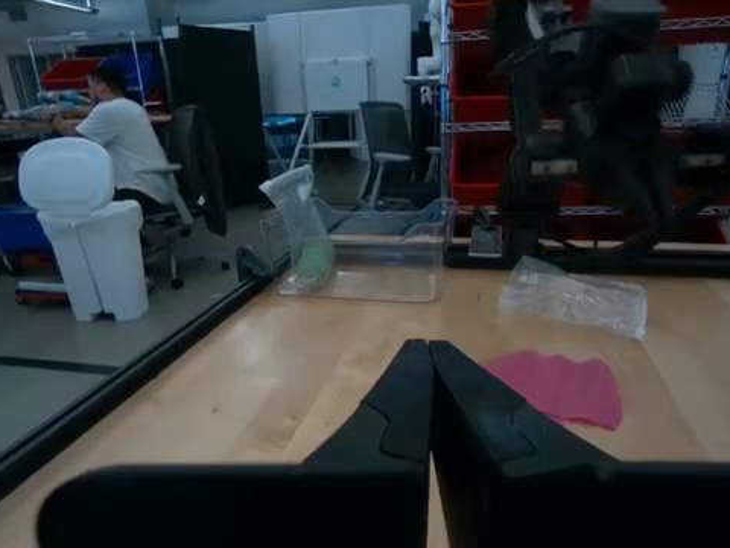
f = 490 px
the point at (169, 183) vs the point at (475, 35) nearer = the point at (475, 35)
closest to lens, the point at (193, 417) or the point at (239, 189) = the point at (193, 417)
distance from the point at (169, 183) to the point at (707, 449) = 299.0 cm
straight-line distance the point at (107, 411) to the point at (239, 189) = 437.8 cm
